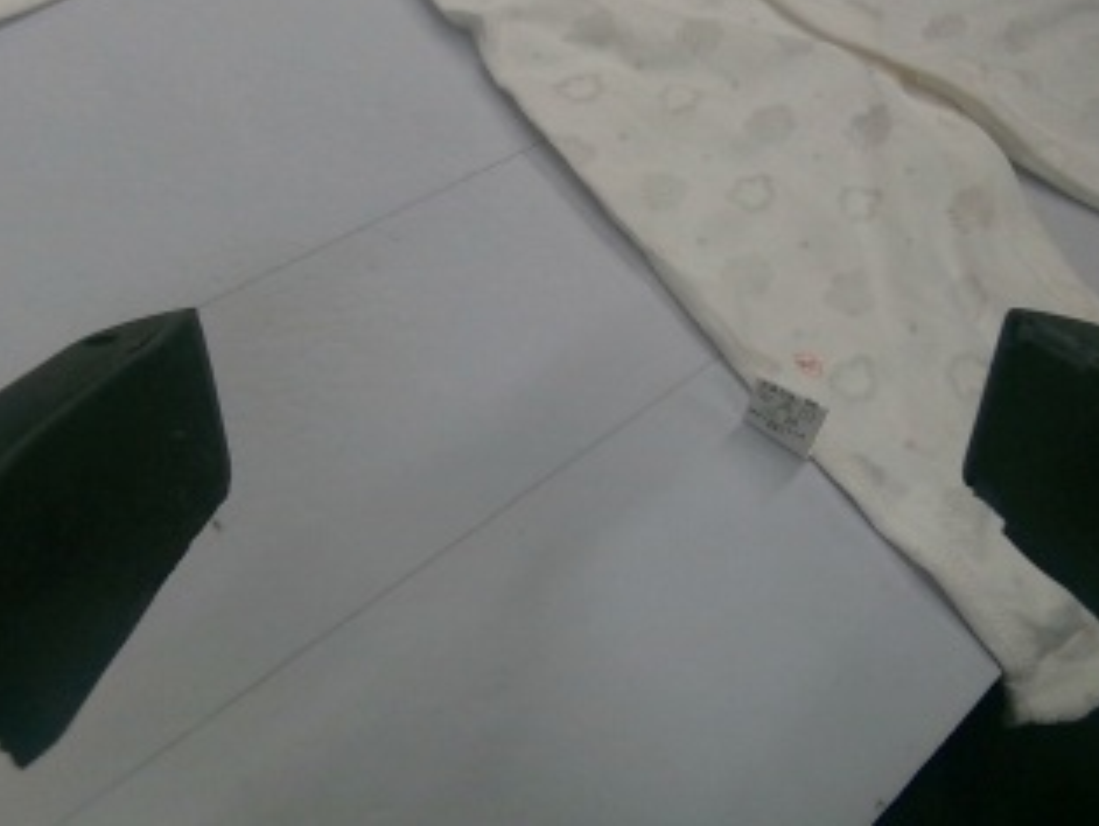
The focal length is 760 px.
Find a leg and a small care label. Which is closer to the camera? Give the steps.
Leg: pixel (852, 285), depth ~ 23.3 cm
Small care label: pixel (789, 418), depth ~ 19.7 cm
Compare the depths: 19.7 < 23.3
Closer to the camera: small care label
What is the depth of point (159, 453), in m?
0.076
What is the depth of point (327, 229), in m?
0.220
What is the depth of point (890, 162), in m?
0.256
